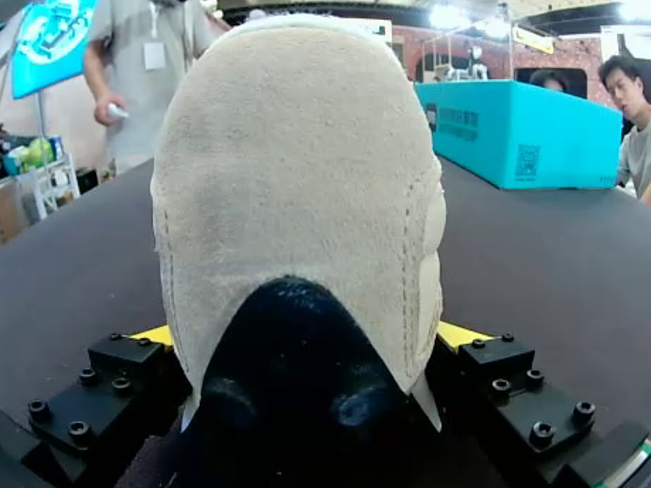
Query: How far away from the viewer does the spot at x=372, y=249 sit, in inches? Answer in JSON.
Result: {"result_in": 2.2}
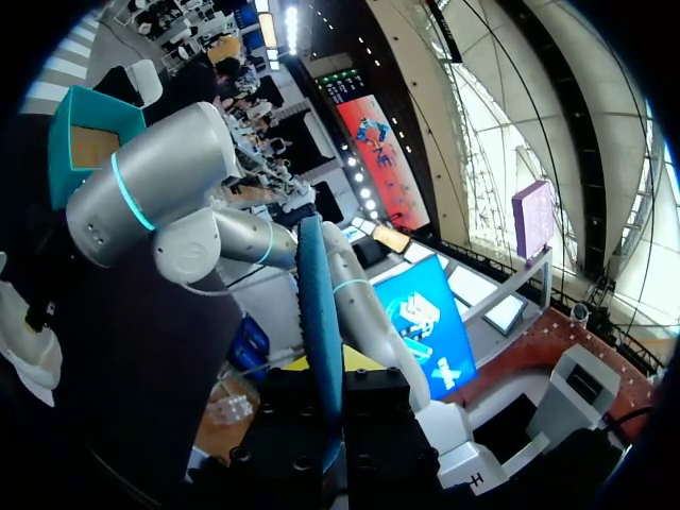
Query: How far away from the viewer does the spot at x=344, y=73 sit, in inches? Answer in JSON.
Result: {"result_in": 205.9}
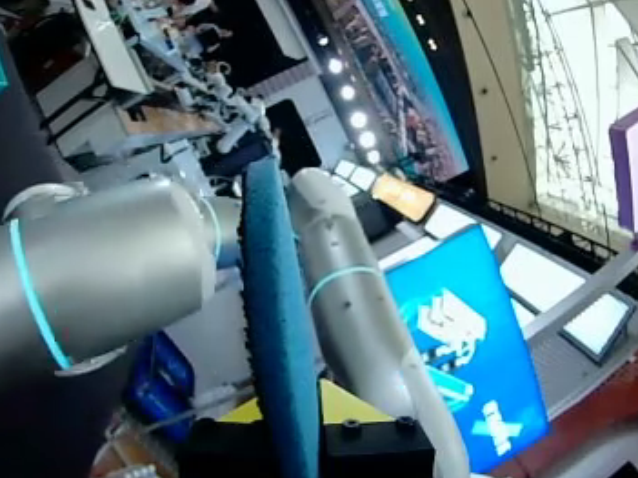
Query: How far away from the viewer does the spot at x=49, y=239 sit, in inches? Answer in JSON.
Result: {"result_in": 6.7}
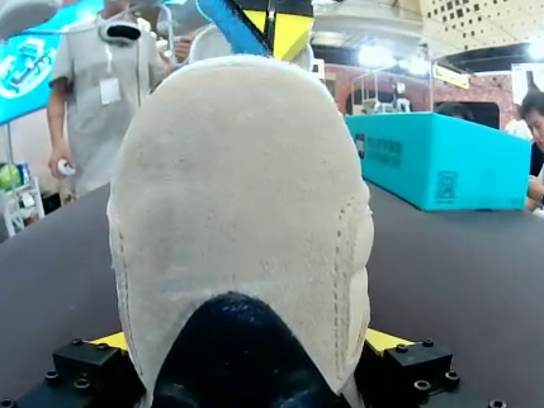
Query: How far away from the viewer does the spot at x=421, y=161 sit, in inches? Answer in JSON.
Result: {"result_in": 13.5}
